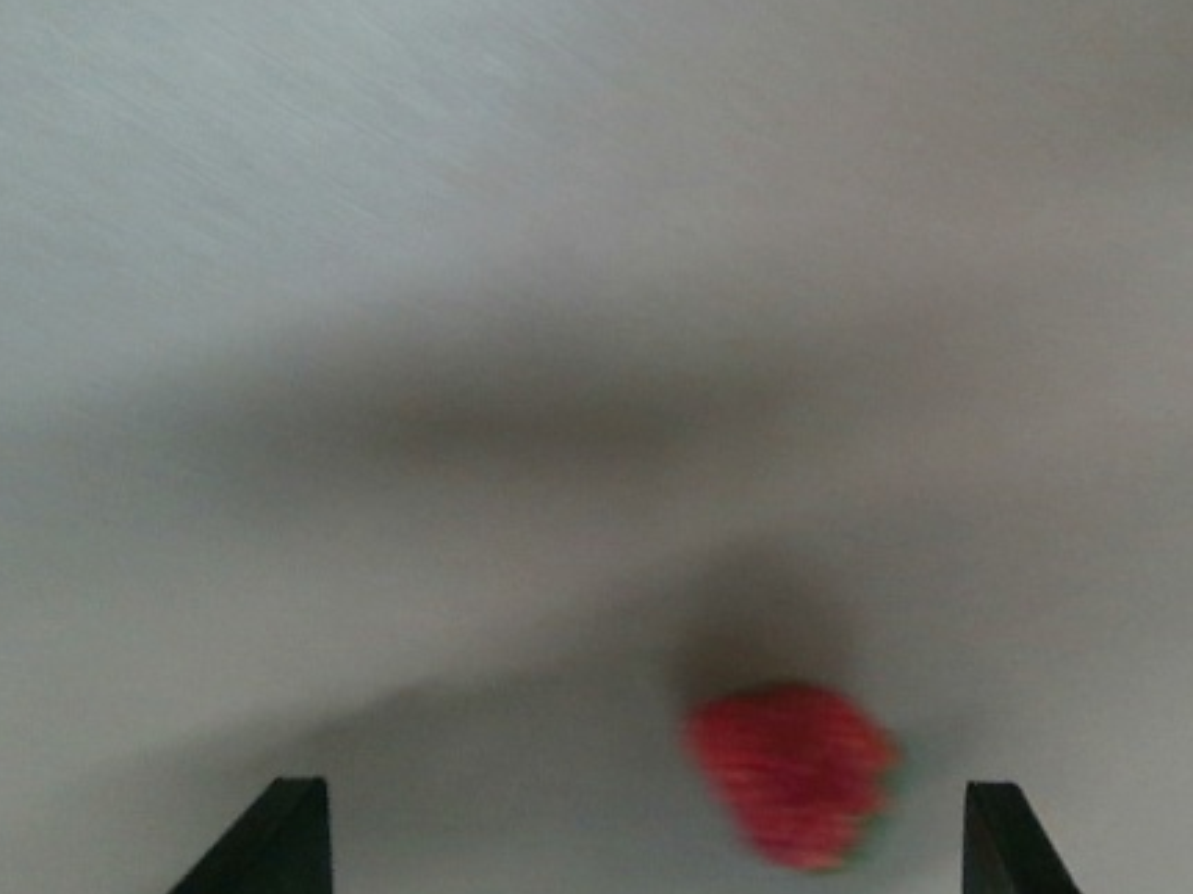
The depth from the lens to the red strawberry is 18.8 centimeters.
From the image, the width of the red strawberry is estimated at 2.9 centimeters.
